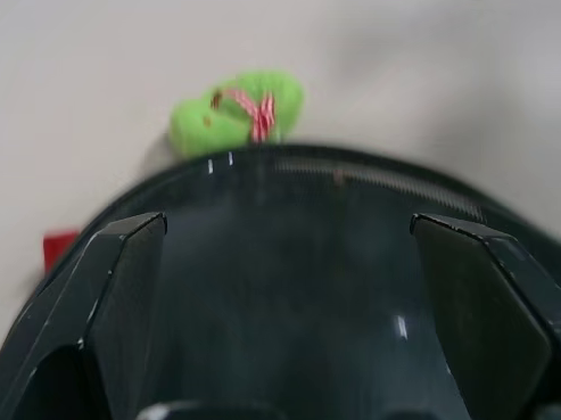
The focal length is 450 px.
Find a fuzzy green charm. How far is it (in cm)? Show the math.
Pixel: (229, 118)
Opposite edges: (171, 123), (302, 100)
Size in pixels = sqrt((302 - 171)^2 + (123 - 100)^2) = 133 px
Real size ≈ 6.6 cm
Depth = focal length * real size / size in pixels = 450 * 6.6 / 133 = 22.3 cm
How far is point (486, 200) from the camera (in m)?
0.177
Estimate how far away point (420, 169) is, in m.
0.189
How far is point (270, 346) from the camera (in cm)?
14.9
